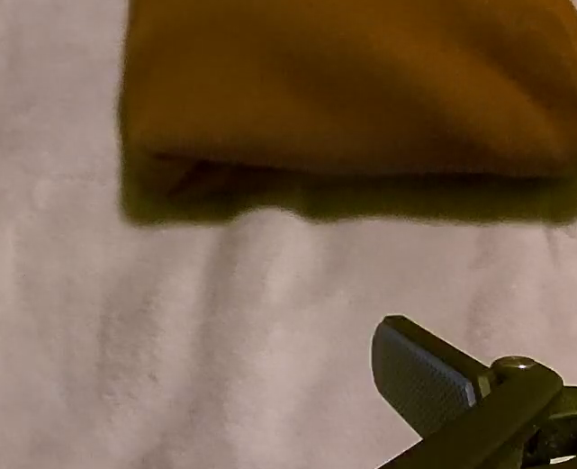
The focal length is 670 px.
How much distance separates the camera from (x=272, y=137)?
0.801 feet

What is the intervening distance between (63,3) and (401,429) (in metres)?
0.239

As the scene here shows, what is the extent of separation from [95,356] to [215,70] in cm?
11.2

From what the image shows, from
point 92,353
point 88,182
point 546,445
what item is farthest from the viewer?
point 88,182

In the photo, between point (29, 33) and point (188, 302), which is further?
point (29, 33)

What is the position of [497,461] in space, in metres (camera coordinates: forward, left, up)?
(0.082, -0.028, -0.030)

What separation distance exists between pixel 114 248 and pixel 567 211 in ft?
0.686

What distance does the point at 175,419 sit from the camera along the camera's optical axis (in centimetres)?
22.2

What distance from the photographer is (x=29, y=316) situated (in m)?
0.225

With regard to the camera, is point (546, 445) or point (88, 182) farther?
point (88, 182)

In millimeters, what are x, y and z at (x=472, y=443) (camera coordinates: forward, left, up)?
(83, -25, -27)

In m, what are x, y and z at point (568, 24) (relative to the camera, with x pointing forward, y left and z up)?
(0.298, -0.142, 0.097)

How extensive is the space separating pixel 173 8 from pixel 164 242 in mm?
91

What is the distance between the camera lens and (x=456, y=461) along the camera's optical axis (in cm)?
7.9

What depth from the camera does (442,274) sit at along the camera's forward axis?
0.273 m

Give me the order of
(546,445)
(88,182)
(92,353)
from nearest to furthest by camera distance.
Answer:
1. (546,445)
2. (92,353)
3. (88,182)

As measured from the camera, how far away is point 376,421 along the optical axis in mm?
239

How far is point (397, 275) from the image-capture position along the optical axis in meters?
0.268

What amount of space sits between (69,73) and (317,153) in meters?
0.115

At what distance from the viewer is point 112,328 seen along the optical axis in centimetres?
23.1

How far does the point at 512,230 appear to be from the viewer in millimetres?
291

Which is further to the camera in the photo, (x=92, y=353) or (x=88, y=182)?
(x=88, y=182)

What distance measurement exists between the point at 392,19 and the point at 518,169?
0.083 meters
